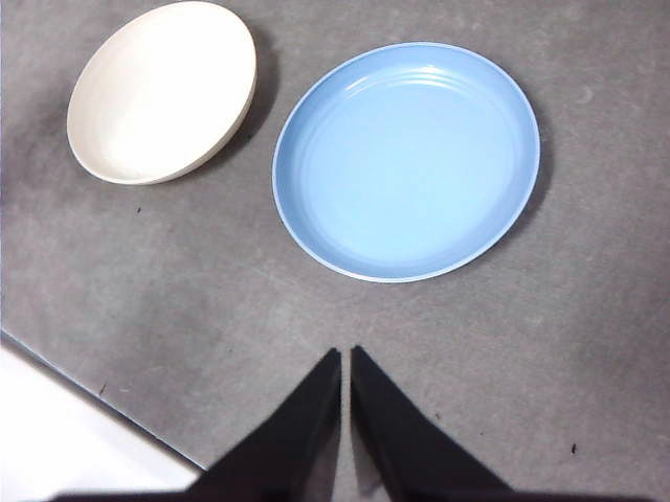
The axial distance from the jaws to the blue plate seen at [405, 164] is 268 mm.
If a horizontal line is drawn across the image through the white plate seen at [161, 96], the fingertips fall below it.
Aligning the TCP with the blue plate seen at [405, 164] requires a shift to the right.
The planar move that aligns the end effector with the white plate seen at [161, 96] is 178 mm to the left and 44 mm up.
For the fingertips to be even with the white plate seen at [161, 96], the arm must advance 385 mm.
